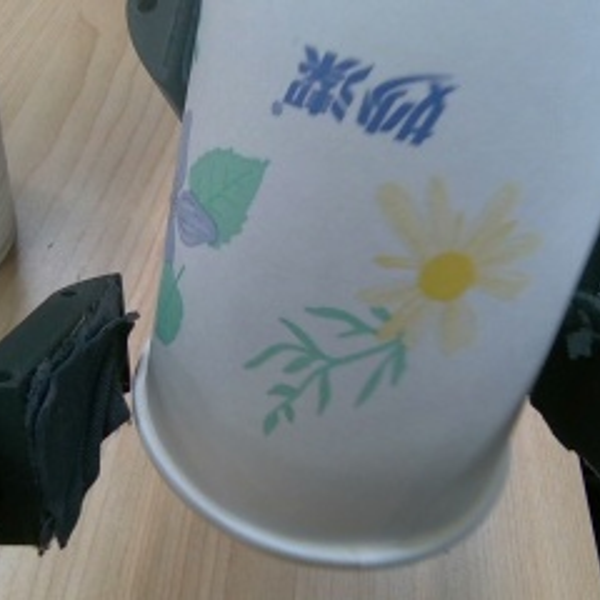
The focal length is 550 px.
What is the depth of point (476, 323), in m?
0.07
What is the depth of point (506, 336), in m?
0.07
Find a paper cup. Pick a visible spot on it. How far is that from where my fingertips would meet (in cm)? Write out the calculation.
Where the fingertips would meet: pixel (321, 336), depth ~ 11.4 cm
Paper cup: pixel (408, 131), depth ~ 5.3 cm
Forward = object depth - fingertip depth = 5.3 - 11.4 = -6.1 cm
Right of the fingertips ~ 0.4 cm
Down from the fingertips ~ -2.4 cm
Total distance = sqrt(forward**2 + right**2 + down**2) = sqrt((-6.1)**2 + 0.4**2 + (-2.4)**2) = 6.6 cm
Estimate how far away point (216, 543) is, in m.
0.17
